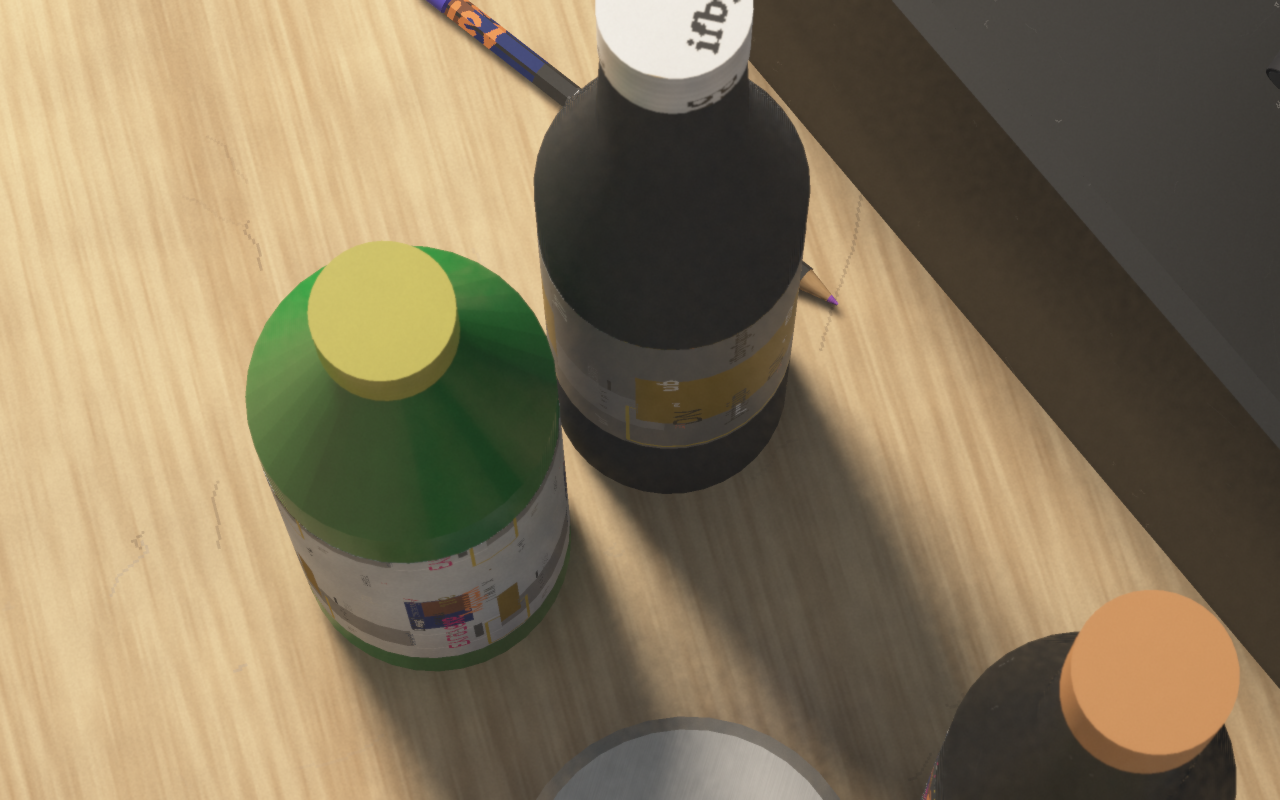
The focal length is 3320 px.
Along the camera's viewing axis, the point at x=433, y=111 is 87.2cm out.
Along the camera's viewing axis, the bottle at x=415, y=453 is 69.3cm out.
Along the camera's viewing axis, the point at x=888, y=187 is 84.1cm out.
Along the camera's viewing axis, the point at x=653, y=624 is 83.0cm out.
